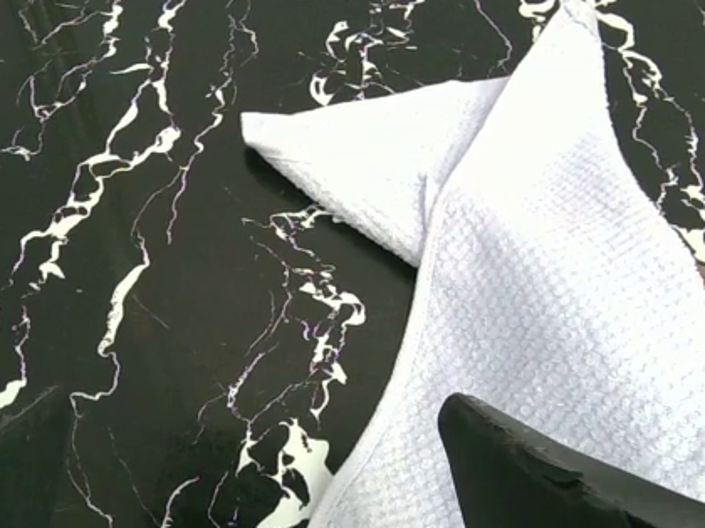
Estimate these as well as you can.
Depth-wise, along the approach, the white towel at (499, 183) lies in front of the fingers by 152 mm.
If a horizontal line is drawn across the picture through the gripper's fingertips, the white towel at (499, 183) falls above it.
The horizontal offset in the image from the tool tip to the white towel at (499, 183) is 103 mm to the right.
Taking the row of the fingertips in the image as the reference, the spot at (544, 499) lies below it.
